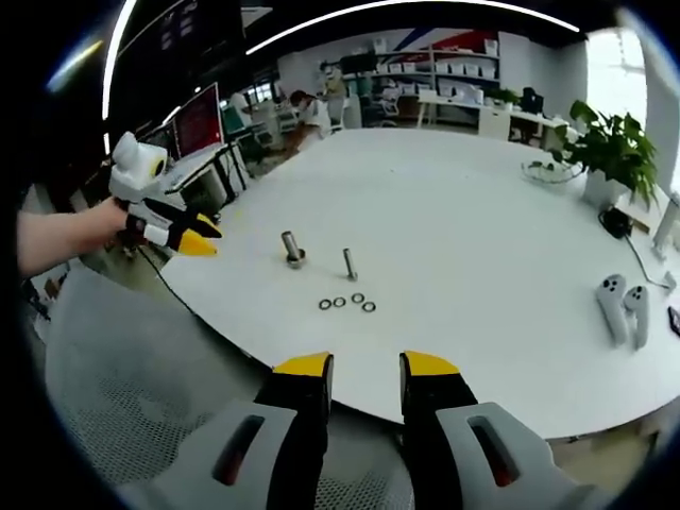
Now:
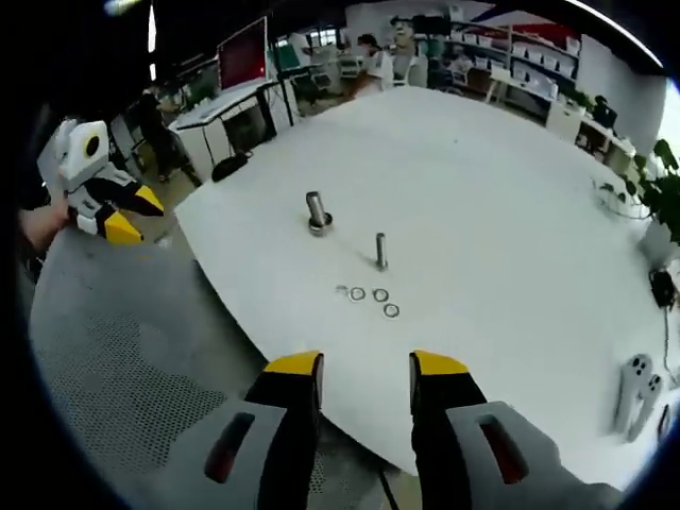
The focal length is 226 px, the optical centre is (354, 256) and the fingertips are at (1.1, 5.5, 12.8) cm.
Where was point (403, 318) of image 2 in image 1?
[380, 310]
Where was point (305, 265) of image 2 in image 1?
[290, 292]
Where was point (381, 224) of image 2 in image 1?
[346, 242]
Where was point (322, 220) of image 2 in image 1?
[297, 254]
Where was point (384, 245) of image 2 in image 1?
[351, 259]
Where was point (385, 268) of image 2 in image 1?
[356, 277]
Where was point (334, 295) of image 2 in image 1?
[318, 309]
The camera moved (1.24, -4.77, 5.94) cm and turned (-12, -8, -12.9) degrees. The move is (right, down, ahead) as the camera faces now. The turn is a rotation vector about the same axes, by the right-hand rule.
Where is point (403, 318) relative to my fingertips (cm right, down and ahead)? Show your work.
In image 1: (380, 310)
Lens distortion: small
Without the rotation = (380, 310) rotated by (12, 8, 12.9) degrees = (404, 271)
Disparity in y = 271 − 318 = -47 px
Pixels from centre = 271 − 256 = 15 px
Depth = (focal length × move down − pixels from centre × move ahead) ÷ disparity = (226 × (-4.77) − 15 × 5.94) ÷ (-47) = (-1078.02 − 89.1) ÷ (-47) = -1167.12 ÷ (-47) = 24.8 cm
Right of the camera ≈ 5.6 cm
Down from the camera ≈ 7.1 cm
Offset = (right, down, depth) − fingertips = (5.6, 7.1, 24.8) − (1.1, 5.5, 12.8) = (4.5, 1.6, 12.0) cm
Between the fingers? no
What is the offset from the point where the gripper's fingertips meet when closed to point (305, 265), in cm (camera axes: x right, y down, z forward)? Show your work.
In image 1: (290, 292)
Lens distortion: small
Without the rotation = (290, 292) rotated by (12, 8, 12.9) degrees = (322, 233)
Disparity in y = 233 − 265 = -32 px
Pixels from centre = 233 − 256 = -23 px
Depth = (focal length × move down − pixels from centre × move ahead) ÷ disparity = (226 × (-4.77) − (-23) × 5.94) ÷ (-32) = (-1078.02 − (-136.62)) ÷ (-32) = -941.4 ÷ (-32) = 29.4 cm
Right of the camera ≈ -6.6 cm
Down from the camera ≈ 1.1 cm
Offset = (right, down, depth) − fingertips = (-6.6, 1.1, 29.4) − (1.1, 5.5, 12.8) = (-7.7, -4.4, 16.6) cm
Between the fingers? no
